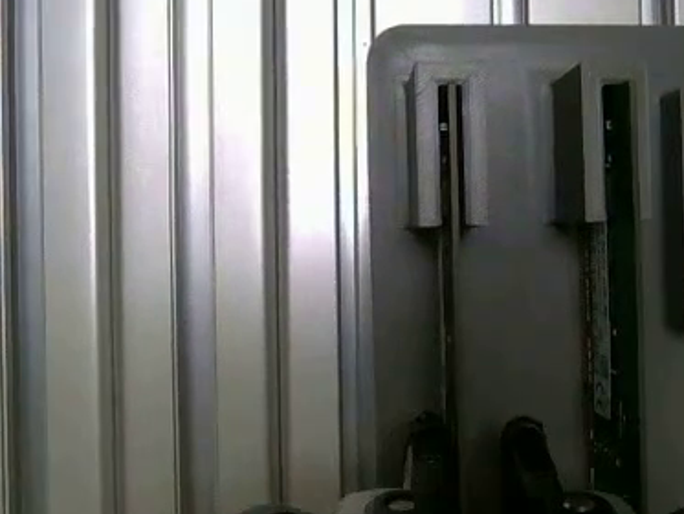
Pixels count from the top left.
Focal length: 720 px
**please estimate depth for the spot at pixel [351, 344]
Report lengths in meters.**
0.184

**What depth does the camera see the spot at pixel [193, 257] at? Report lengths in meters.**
0.185

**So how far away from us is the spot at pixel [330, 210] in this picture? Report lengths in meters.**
0.183

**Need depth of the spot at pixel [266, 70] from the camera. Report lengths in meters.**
0.183

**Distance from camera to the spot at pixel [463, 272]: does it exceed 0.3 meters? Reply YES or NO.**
NO

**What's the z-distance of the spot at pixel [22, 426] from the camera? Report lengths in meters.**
0.185

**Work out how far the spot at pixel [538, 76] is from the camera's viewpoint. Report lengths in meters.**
0.171

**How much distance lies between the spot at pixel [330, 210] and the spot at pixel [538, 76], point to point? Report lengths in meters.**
0.061

